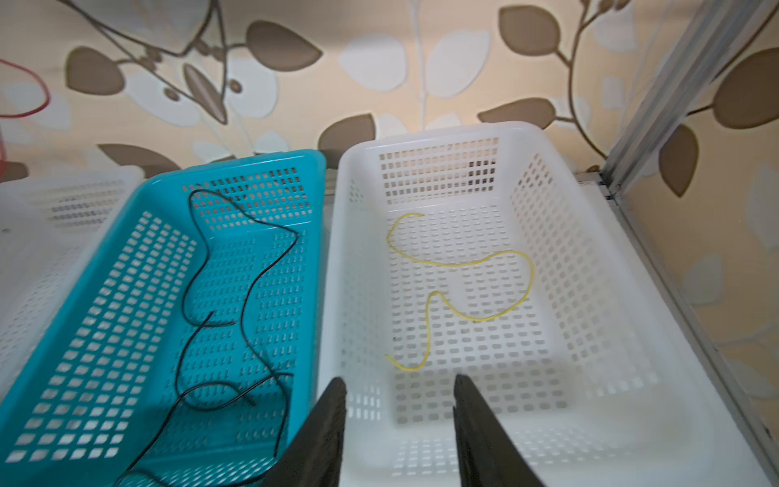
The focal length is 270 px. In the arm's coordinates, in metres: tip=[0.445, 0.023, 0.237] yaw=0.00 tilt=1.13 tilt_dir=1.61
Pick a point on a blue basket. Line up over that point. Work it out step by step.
Blue basket: pixel (87, 403)
Spot straight below the gripper: (417, 438)
Error right in the picture ≈ -0.317 m
Error up in the picture ≈ 0.028 m
Picture right, in the arm's axes = (cos(yaw), sin(yaw)) = (cos(0.00), sin(0.00)) = (1.000, 0.000)
Picture up, in the arm's axes = (-sin(yaw), cos(yaw)) = (0.000, 1.000)
Move = error right · picture right + error up · picture up = -0.317 · (1.000, 0.000) + 0.028 · (0.000, 1.000) = (-0.317, 0.028) m
Goal = tip + move = (0.445, 0.023) + (-0.317, 0.028) = (0.128, 0.051) m
Distance to move = √((-0.317)² + 0.028²) = 0.318 m
Already lined up (within 0.02 m)? 0.318 ≥ 0.02, so no
